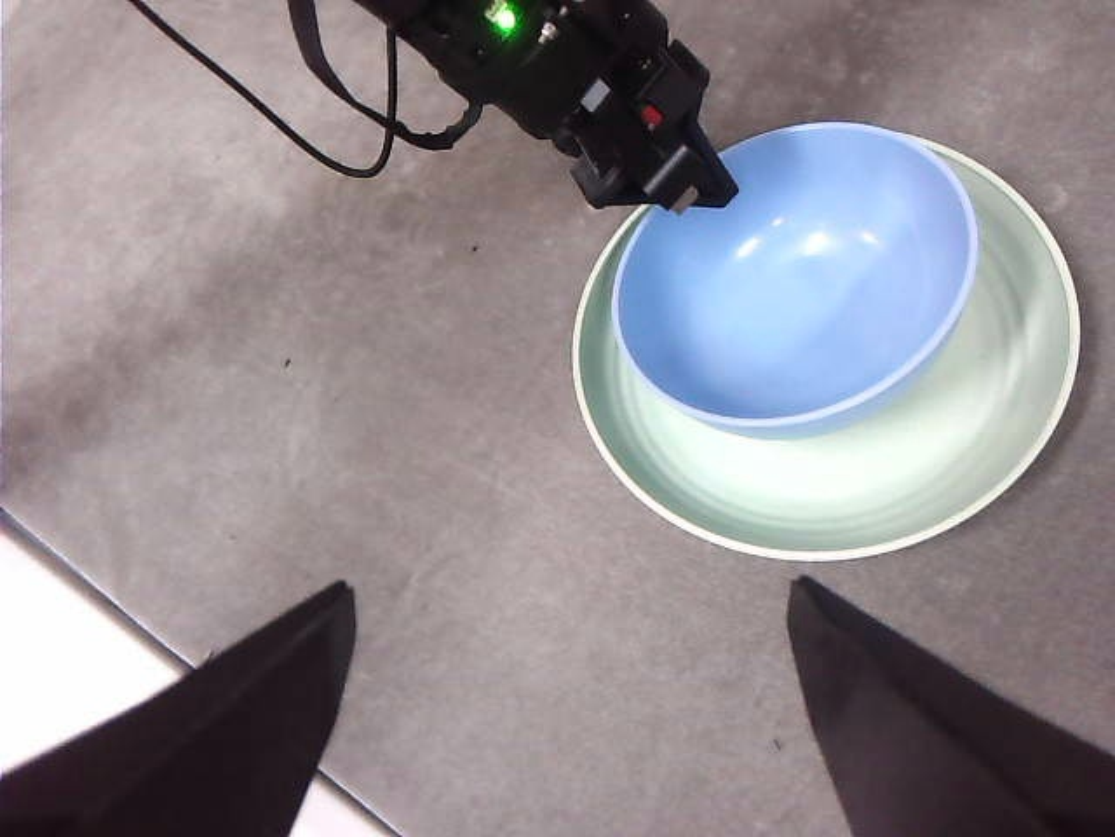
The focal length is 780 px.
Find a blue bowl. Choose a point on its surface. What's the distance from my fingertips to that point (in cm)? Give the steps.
Where the fingertips would meet: at (577, 604), depth: about 12.3 cm
Blue bowl: at (795, 271), depth: about 35.7 cm
Ahead = object depth - fingertip depth = 35.7 - 12.3 = 23.4 cm
Right of the fingertips: about 10.0 cm
Down from the fingertips: about -9.5 cm
Total distance = sqrt(ahead^2 + right^2 + down^2) = sqrt(23.4^2 + 10.0^2 + (-9.5)^2) = 27.2 cm
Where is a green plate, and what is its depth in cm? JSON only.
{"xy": [838, 499], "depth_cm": 31.8}
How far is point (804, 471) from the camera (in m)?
0.327
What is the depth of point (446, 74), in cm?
27.4
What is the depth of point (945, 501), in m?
0.297
